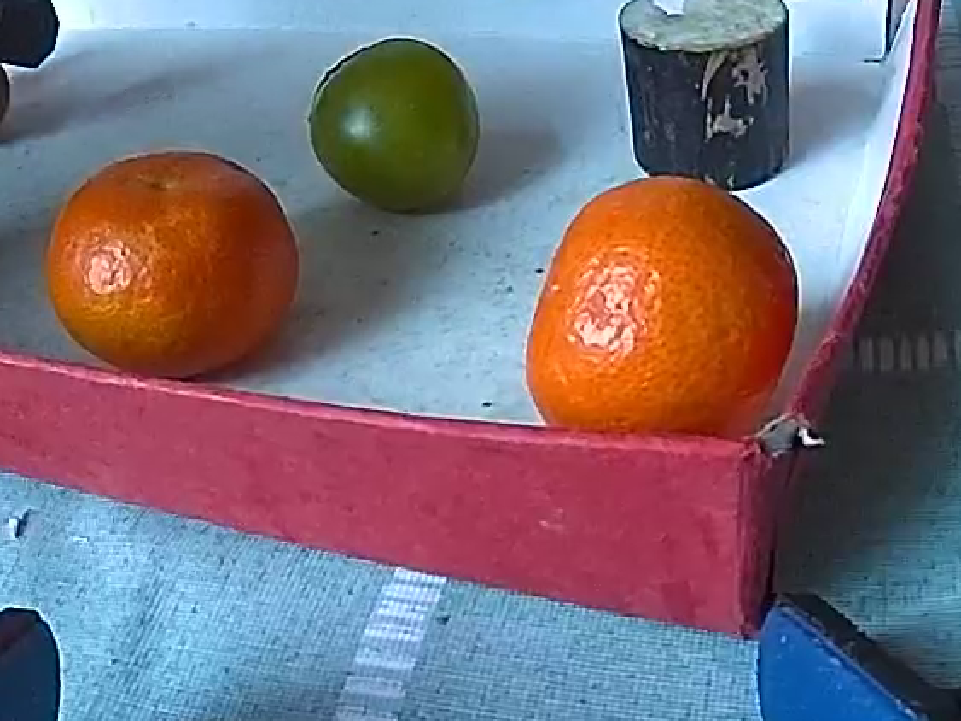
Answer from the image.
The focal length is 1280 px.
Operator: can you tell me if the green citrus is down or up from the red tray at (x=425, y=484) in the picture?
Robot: up
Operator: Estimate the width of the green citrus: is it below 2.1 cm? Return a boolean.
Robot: false
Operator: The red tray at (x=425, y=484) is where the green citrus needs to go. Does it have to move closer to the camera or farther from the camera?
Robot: closer
